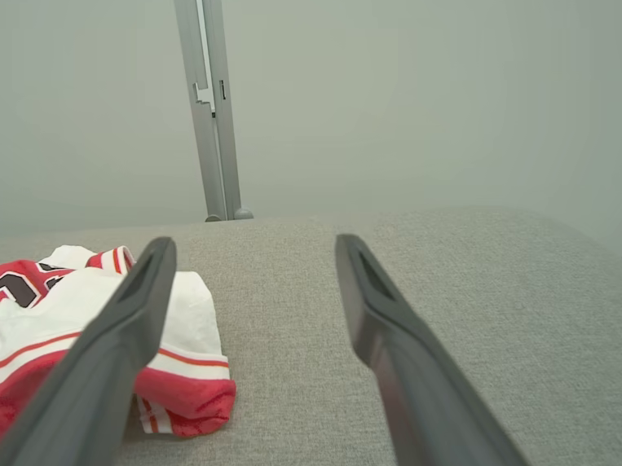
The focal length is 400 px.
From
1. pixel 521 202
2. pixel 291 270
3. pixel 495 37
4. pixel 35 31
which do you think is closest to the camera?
pixel 291 270

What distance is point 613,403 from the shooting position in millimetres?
272

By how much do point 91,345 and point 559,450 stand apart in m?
0.264

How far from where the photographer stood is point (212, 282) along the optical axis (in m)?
0.365

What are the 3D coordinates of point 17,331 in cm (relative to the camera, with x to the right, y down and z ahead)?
(-15.2, 5.2, 18.8)

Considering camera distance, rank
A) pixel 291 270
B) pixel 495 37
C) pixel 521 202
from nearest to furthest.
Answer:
pixel 291 270 → pixel 495 37 → pixel 521 202

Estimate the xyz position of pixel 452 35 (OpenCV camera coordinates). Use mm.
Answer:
(245, -346, 732)

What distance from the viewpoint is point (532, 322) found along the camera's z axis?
336mm

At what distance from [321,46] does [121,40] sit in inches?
13.98

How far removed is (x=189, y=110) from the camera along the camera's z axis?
2.364ft

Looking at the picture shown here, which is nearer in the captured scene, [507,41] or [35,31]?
[35,31]

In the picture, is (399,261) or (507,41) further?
(507,41)

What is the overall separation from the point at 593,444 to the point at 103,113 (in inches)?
30.93

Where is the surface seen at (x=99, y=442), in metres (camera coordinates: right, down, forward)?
(-0.033, 0.033, 0.059)

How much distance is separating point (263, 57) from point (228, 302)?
0.526m

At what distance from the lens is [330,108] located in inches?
30.04

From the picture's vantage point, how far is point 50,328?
0.189 metres

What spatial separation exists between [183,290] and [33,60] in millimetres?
662

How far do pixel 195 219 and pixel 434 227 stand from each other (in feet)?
1.675

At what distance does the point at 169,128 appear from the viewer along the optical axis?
730mm

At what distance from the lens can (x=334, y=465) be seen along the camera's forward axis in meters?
0.228

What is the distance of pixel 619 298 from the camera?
370 mm
